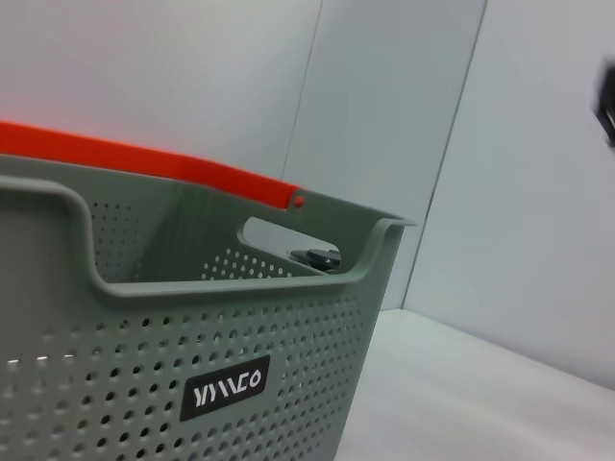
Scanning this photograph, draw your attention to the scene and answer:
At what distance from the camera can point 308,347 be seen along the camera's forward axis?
34.3cm

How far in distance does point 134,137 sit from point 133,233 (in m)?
0.085

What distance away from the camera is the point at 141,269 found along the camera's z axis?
1.767 feet

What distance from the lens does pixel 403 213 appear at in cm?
92.6

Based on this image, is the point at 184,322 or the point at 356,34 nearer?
the point at 184,322

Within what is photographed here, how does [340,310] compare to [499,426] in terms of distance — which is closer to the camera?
[340,310]

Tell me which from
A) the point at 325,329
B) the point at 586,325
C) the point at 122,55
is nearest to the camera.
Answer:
the point at 325,329

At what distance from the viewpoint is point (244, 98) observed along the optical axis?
59.9 cm

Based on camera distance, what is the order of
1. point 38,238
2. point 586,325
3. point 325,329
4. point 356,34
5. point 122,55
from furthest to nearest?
point 586,325 > point 356,34 > point 122,55 > point 325,329 > point 38,238

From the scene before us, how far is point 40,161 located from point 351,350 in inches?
10.71

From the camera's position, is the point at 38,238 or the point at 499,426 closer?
the point at 38,238

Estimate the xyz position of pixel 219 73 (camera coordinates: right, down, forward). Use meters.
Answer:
(-0.079, -0.155, 0.566)

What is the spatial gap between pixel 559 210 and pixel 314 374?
25.84 inches

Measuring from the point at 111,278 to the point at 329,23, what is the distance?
369 mm

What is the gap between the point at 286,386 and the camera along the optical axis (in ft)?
1.096

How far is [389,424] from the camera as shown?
547 millimetres

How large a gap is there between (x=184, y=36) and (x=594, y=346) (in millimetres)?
714

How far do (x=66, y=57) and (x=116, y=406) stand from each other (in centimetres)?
31.1

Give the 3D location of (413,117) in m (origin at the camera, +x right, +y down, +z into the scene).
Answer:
(0.165, -0.172, 0.865)

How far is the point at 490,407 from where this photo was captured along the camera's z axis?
0.652m

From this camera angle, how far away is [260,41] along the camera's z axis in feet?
1.946

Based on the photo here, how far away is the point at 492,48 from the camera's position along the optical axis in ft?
3.061

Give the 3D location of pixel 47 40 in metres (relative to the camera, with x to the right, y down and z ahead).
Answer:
(-0.187, -0.143, 0.437)
